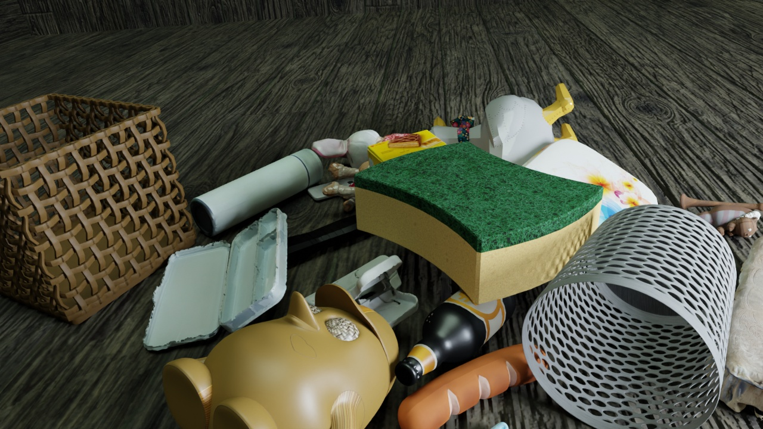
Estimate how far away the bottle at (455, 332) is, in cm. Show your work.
Edges: (397, 378), (514, 297)
True size across the line of sight ≈ 14.5 cm
Size in the image = √((514 - 397)² + (378 - 297)²) = 142 px
Focal length ≈ 550 px
Depth = focal length · true size / size in the image = 550 · 14.5 / 142 = 56.2 cm
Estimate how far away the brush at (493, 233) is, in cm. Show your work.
Edges: (356, 175), (579, 248)
True size across the line of sight ≈ 28.2 cm
Size in the image = √((579 - 356)² + (248 - 175)²) = 235 px
Depth = focal length · true size / size in the image = 550 · 28.2 / 235 = 66.0 cm
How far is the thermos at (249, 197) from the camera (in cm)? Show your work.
Edges: (195, 221), (321, 159)
True size across the line of sight ≈ 23.3 cm
Size in the image = √((321 - 195)² + (221 - 159)²) = 140 px
Depth = focal length · true size / size in the image = 550 · 23.3 / 140 = 91.5 cm
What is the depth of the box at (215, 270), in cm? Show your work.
Edges: (144, 346), (285, 214)
True size across the line of sight ≈ 25.1 cm
Size in the image = √((285 - 144)² + (346 - 214)²) = 193 px
Depth = focal length · true size / size in the image = 550 · 25.1 / 193 = 71.5 cm
